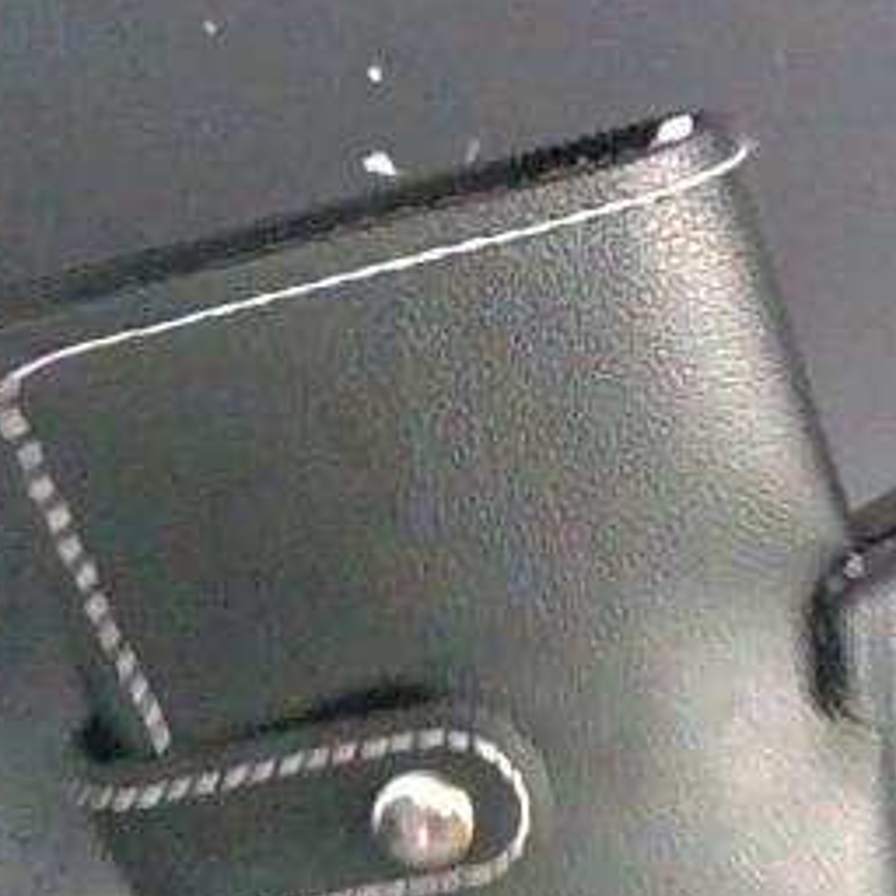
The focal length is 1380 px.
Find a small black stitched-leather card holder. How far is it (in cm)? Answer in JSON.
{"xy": [428, 495], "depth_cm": 12.0}
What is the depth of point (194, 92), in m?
0.229
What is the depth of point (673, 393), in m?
0.122
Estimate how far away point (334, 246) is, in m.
0.113
